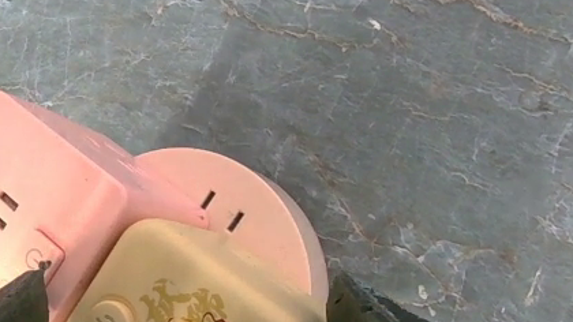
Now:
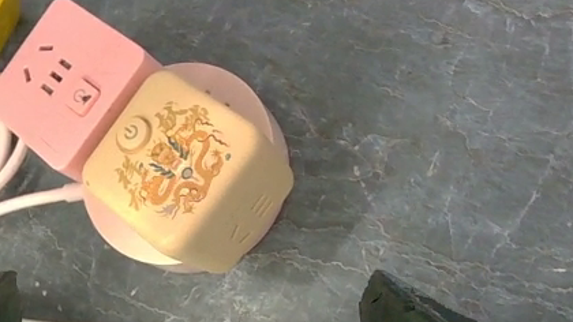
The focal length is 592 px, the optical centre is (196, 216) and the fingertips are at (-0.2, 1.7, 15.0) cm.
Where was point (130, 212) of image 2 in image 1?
out of view
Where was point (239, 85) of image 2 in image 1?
[252, 181]
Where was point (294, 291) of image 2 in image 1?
out of view
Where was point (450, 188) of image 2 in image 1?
out of view
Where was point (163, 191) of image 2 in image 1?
out of view
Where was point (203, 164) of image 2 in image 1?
out of view
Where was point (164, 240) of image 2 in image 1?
out of view
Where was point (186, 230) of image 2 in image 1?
out of view
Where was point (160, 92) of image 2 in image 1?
[146, 259]
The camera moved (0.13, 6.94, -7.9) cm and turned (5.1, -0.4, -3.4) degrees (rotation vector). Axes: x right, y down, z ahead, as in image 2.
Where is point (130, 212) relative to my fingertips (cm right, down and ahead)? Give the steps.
Same point in image 1: out of view, so can't triangulate
Depth ≈ 21.5 cm
Right of the camera = (x - centre x) · depth / focal length = (130 - 196) · 21.5 / 592 = -2.4 cm
Down from the camera = (y - centre y) · depth / focal length = (212 - 216) · 21.5 / 592 = -0.1 cm
From the fingertips = (right, down, depth) - fingertips = (-2.4, -0.1, 21.5) - (-0.2, 1.7, 15.0) = (-2.2, -1.8, 6.5) cm
Between the fingers? no
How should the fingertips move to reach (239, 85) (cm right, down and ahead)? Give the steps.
Same point in image 1: (252, 181)
Lens distortion: small
Corrected for the turn = (252, 181) rotated by (-5.1, 0.4, 3.4) degrees = (257, 237)
Disparity in y = 237 - 85 = 152 px
Pixels from centre = 237 - 216 = 21 px
Depth = (focal length · move down - pixels from centre · move ahead) / disparity = (592 · 6.94 - 21 · (-7.9)) / 152 = (4108.48 - (-165.9)) / 152 = 4274.38 / 152 = 28.1 cm
Right of the camera = (x - centre x) · depth / focal length = (239 - 196) · 28.1 / 592 = 2.0 cm
Down from the camera = (y - centre y) · depth / focal length = (85 - 216) · 28.1 / 592 = -6.2 cm
From the fingertips = (right, down, depth) - fingertips = (2.0, -6.2, 28.1) - (-0.2, 1.7, 15.0) = (2.2, -7.9, 13.1) cm
Between the fingers? no
